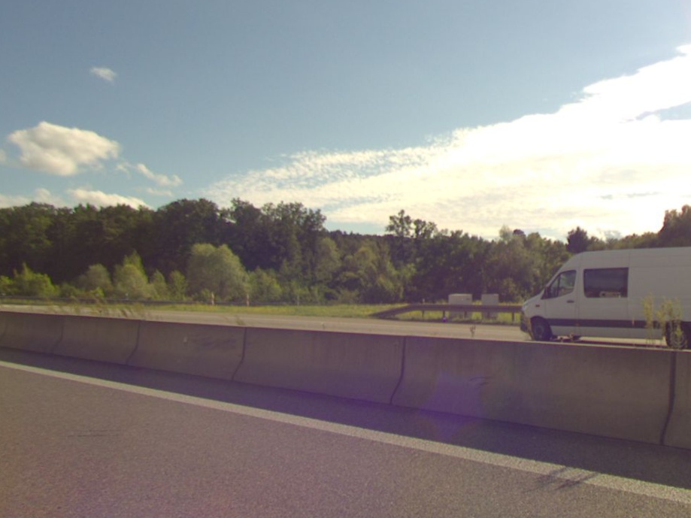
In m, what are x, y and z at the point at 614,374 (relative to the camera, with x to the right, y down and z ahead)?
(2.49, 1.04, 6.66)

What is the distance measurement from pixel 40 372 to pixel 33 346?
14.8 ft

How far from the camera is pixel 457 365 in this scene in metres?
8.24

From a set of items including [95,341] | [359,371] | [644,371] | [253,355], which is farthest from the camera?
[95,341]

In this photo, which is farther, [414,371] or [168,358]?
[168,358]

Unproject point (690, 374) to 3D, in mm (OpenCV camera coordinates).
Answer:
(2965, 964, 6064)

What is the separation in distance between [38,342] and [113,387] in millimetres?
7470

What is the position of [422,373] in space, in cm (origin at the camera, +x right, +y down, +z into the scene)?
(91, 129, 868)

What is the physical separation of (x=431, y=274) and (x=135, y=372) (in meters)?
66.4

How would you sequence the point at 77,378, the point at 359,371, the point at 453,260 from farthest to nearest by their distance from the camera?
the point at 453,260 → the point at 77,378 → the point at 359,371

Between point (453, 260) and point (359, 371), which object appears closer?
point (359, 371)

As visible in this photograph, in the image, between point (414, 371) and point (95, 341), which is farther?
point (95, 341)

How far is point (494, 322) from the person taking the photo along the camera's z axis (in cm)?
2986

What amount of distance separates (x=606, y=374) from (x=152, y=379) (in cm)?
744

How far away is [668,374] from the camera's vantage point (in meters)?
6.23

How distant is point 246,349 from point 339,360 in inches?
85.2

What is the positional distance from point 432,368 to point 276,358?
3.14 m

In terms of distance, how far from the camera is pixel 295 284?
74.5 meters

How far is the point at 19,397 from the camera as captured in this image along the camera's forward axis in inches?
420

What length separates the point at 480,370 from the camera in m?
7.97

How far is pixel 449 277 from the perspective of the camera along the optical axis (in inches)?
3077

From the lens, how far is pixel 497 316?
32.1 metres

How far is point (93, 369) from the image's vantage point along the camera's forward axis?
544 inches
